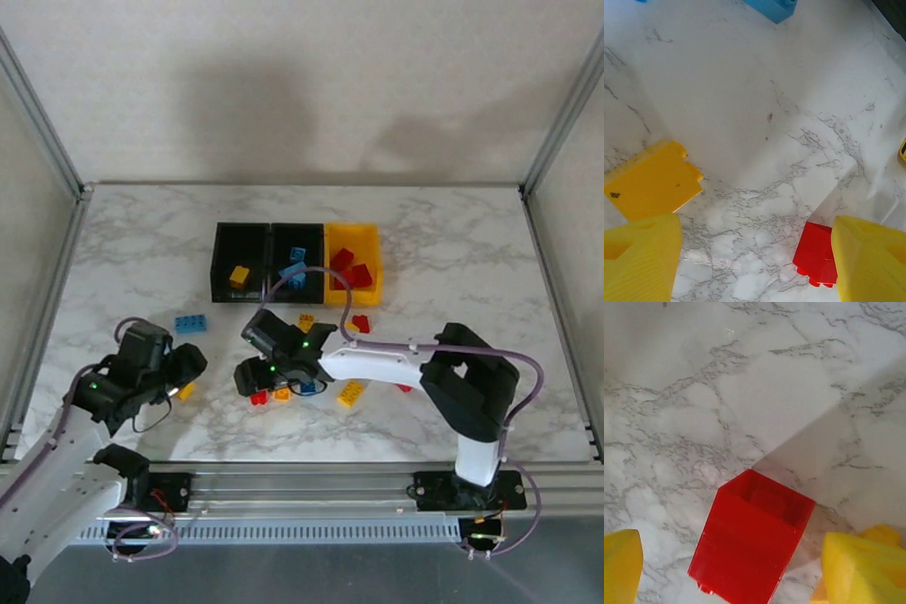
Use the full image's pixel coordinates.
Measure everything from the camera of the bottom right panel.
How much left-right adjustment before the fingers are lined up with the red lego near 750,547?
right: 0.6 centimeters
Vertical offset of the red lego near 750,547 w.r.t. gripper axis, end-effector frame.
down: 0.8 centimeters
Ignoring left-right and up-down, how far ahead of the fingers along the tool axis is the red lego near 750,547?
0.8 centimeters
